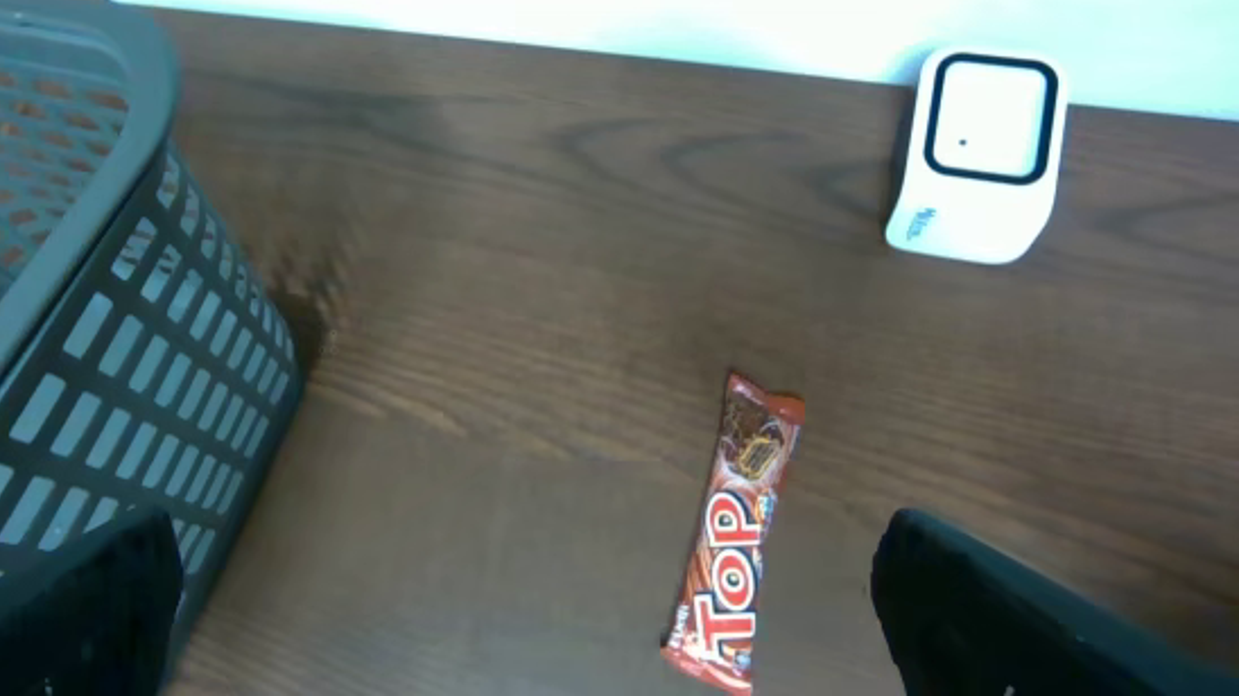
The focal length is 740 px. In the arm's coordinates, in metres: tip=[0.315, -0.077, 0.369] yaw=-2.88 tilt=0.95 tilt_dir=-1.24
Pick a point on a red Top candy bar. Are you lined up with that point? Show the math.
Red Top candy bar: at (713, 624)
Going straight down, the gripper lands at: (579, 651)
Offset right in the picture ~ 0.076 m
Offset up in the picture ~ 0.014 m
Picture right, in the arm's axes = (cos(yaw), sin(yaw)) = (cos(-2.88), sin(-2.88)) = (-0.966, -0.259)
Picture up, in the arm's axes = (-sin(yaw), cos(yaw)) = (0.259, -0.966)
Move = offset right * picture right + offset up * picture up = 0.076 * (-0.966, -0.259) + 0.014 * (0.259, -0.966) = (-0.070, -0.033) m
Goal = tip + move = (0.315, -0.077) + (-0.070, -0.033) = (0.245, -0.110) m
Distance to move = sqrt((-0.070)**2 + (-0.033)**2) = 0.077 m
Lined up (within 0.02 m)? 0.077 >= 0.02, so no
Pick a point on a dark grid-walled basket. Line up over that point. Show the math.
Dark grid-walled basket: at (46, 378)
Going straight down, the gripper lands at: (579, 651)
Offset right in the picture ~ -0.195 m
Offset up in the picture ~ 0.085 m
Picture right, in the arm's axes = (cos(yaw), sin(yaw)) = (cos(-2.88), sin(-2.88)) = (-0.966, -0.259)
Picture up, in the arm's axes = (-sin(yaw), cos(yaw)) = (0.259, -0.966)
Move = offset right * picture right + offset up * picture up = -0.195 * (-0.966, -0.259) + 0.085 * (0.259, -0.966) = (0.210, -0.032) m
Goal = tip + move = (0.315, -0.077) + (0.210, -0.032) = (0.525, -0.109) m
Distance to move = sqrt(0.210**2 + (-0.032)**2) = 0.212 m
Lined up before the move (within 0.02 m)? 0.212 >= 0.02, so no
